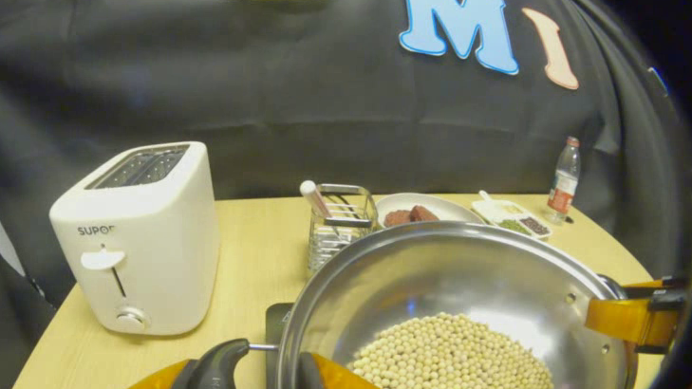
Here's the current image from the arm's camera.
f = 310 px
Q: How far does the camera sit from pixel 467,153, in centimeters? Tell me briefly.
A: From the lens, pixel 467,153 is about 71.0cm away.
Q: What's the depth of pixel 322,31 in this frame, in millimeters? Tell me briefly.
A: From the lens, pixel 322,31 is about 501mm away.
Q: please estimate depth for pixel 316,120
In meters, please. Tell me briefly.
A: In camera coordinates, pixel 316,120 has a depth of 0.570m.
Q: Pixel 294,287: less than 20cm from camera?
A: no
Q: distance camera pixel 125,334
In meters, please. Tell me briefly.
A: The camera is separated from pixel 125,334 by 0.232m.
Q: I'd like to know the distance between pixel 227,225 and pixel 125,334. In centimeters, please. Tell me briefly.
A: Taking depth into account, pixel 227,225 and pixel 125,334 are 27.8cm apart.
